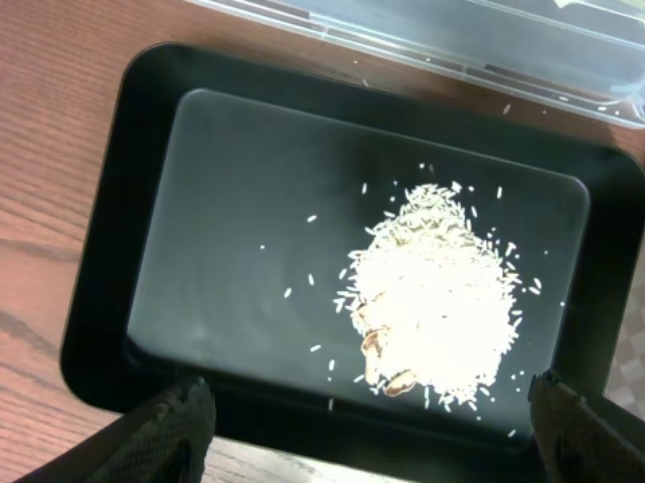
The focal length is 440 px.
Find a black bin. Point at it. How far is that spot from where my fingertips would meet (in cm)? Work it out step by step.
Where the fingertips would meet: pixel (362, 396), depth ~ 9.5 cm
Black bin: pixel (137, 255), depth ~ 24.9 cm
Forward = object depth - fingertip depth = 24.9 - 9.5 = 15.4 cm
Right of the fingertips ~ -13.1 cm
Down from the fingertips ~ -2.6 cm
Distance = sqrt(forward**2 + right**2 + down**2) = sqrt(15.4**2 + (-13.1)**2 + (-2.6)**2) = 20.4 cm
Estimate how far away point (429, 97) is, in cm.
25.4
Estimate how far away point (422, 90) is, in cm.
25.4
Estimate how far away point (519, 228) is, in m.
0.254
